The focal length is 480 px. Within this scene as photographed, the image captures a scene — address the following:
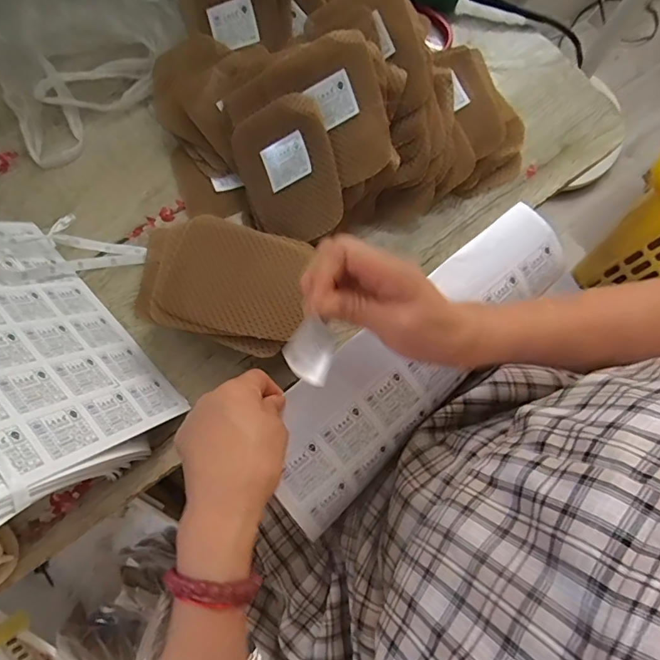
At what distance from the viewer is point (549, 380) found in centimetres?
44.0

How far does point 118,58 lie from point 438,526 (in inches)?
21.51

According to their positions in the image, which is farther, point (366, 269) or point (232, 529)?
point (366, 269)

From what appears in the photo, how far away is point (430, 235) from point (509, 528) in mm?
320

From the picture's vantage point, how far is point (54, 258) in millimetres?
460

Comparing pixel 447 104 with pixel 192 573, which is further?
pixel 447 104

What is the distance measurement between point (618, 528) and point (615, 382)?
0.374 feet

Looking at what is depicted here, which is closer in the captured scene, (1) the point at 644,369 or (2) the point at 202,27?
(1) the point at 644,369

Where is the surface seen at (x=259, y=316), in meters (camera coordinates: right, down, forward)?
(-0.061, -0.011, 0.407)

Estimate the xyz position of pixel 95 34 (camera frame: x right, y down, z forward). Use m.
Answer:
(-0.246, -0.309, 0.496)

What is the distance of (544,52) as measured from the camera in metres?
0.57

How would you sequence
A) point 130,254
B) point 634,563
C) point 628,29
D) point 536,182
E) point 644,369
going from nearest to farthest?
1. point 634,563
2. point 644,369
3. point 130,254
4. point 536,182
5. point 628,29

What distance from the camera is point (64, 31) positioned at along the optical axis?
1.636 ft

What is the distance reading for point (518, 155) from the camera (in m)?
0.53

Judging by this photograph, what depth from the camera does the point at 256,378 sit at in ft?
1.16

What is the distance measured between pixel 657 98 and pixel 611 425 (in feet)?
4.48

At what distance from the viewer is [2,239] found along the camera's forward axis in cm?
42.9

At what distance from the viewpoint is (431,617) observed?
241mm

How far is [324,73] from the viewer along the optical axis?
43.7 cm

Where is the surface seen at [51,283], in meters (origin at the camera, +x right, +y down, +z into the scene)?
(-0.257, -0.042, 0.429)

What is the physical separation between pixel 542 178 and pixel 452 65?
14.9 cm

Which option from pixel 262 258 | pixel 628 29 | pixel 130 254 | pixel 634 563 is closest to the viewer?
pixel 634 563

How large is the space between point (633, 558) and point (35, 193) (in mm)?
573
